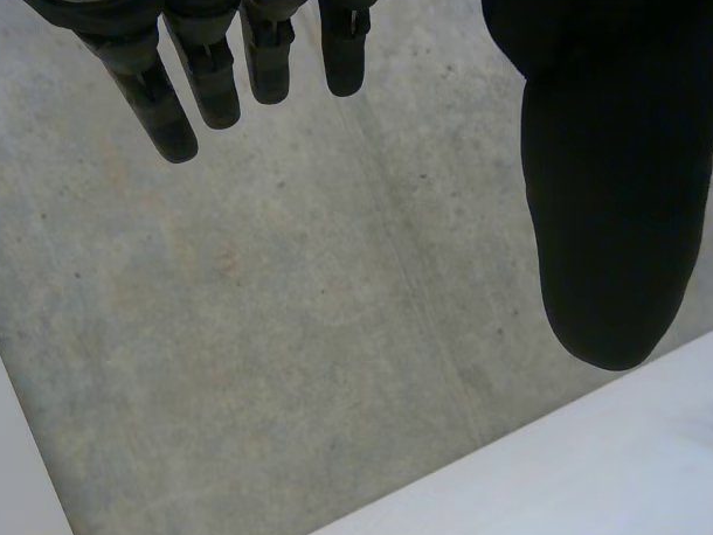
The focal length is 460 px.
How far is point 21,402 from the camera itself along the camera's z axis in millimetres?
620

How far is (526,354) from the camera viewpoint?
72.8cm

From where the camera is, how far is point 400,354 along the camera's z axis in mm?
698

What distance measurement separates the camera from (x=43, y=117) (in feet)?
2.104

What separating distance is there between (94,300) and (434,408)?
20.38 inches

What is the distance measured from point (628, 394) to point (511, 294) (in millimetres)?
228

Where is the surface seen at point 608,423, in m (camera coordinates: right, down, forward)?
(0.350, 0.217, 0.626)

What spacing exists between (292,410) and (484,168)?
47.8 cm

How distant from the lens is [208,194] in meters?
0.669

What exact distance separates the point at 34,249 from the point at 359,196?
461 millimetres

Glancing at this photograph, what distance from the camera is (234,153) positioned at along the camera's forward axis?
677 mm

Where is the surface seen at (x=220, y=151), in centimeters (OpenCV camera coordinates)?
(-19.9, -17.0, 67.5)

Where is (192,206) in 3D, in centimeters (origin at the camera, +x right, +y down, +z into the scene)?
(-23.7, -8.9, 66.5)

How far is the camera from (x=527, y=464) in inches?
23.81

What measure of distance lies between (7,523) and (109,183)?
1.417 ft

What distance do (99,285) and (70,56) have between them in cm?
32.7

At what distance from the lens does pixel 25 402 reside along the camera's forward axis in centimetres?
62.0

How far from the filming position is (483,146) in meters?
0.736
